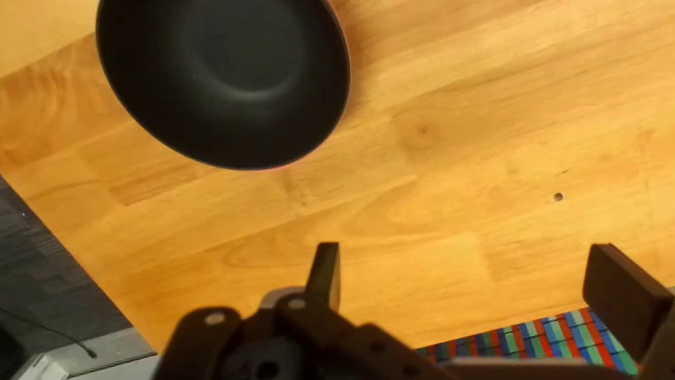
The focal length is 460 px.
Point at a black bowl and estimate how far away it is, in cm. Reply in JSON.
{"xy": [238, 71], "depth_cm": 38.1}
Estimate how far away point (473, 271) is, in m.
0.50
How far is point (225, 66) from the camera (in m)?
0.38
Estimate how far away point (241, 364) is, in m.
0.11
